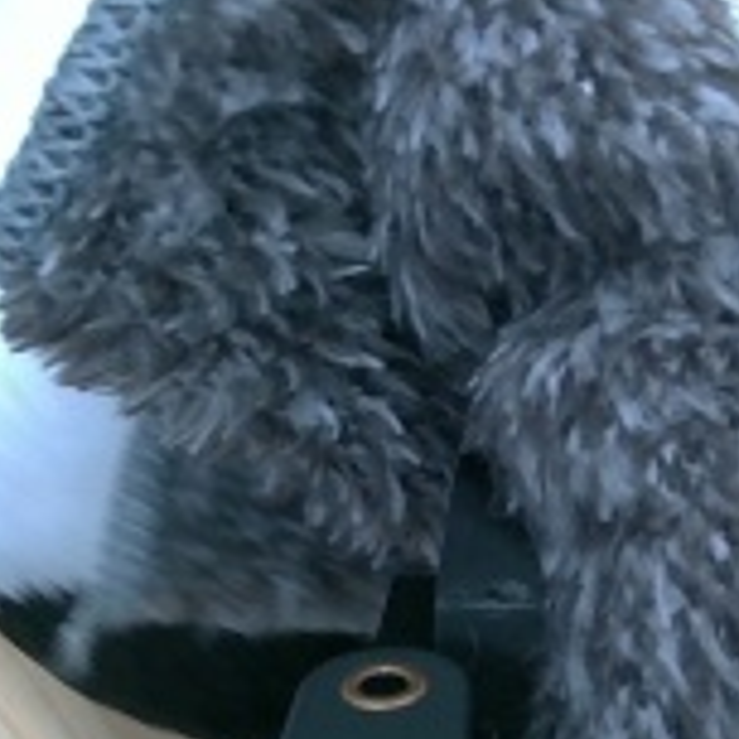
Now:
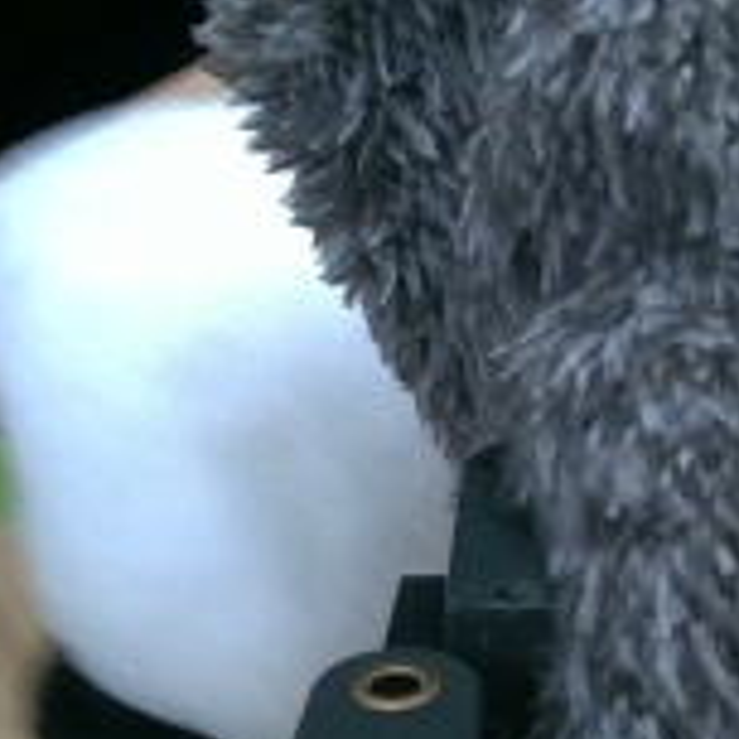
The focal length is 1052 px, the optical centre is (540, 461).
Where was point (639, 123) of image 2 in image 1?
moved
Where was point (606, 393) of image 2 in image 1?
moved
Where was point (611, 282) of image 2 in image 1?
moved
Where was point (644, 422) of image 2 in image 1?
moved
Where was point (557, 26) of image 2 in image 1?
moved
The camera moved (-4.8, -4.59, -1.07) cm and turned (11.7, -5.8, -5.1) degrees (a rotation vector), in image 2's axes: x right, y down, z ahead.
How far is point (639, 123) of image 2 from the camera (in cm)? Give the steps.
In image 1: it moved, so can't triangulate
Depth ≈ 7.6 cm
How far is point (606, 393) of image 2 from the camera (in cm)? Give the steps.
In image 1: it moved, so can't triangulate
Depth ≈ 7.7 cm
